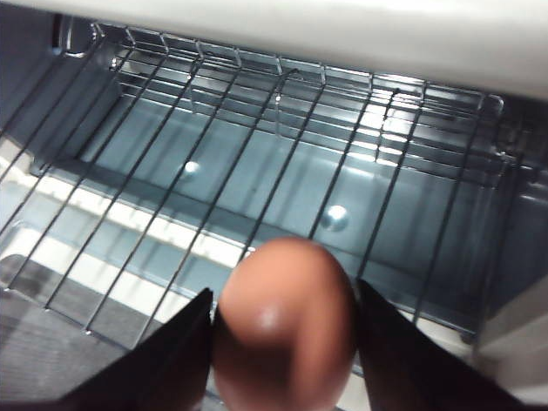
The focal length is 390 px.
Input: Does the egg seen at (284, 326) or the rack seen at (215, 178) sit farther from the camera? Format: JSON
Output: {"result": "rack"}
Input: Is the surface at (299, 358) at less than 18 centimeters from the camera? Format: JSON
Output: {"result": true}
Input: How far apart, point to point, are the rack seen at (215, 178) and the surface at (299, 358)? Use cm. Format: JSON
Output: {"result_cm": 17.4}
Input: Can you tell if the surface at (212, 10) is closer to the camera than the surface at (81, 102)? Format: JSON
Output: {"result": true}
